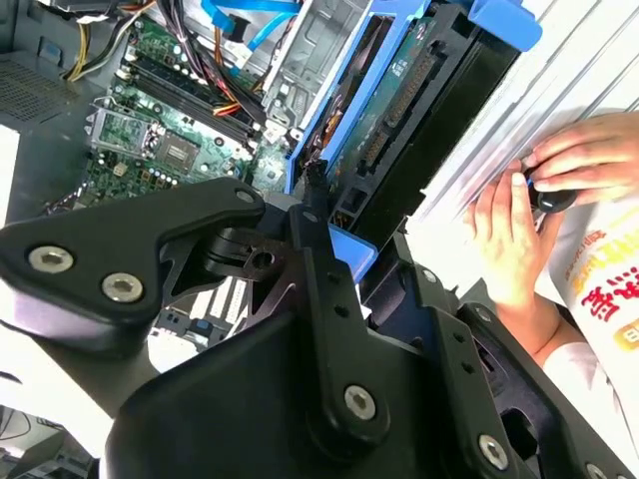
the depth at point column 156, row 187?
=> 49.1 centimetres
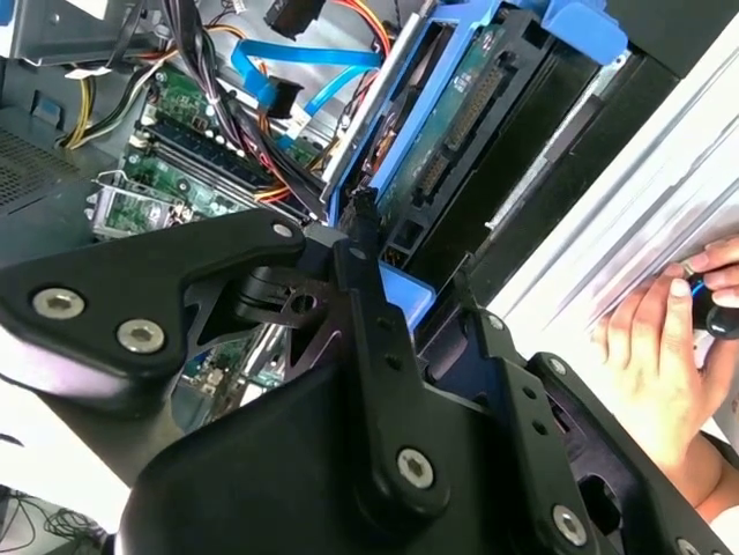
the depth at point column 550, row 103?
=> 12.0 centimetres
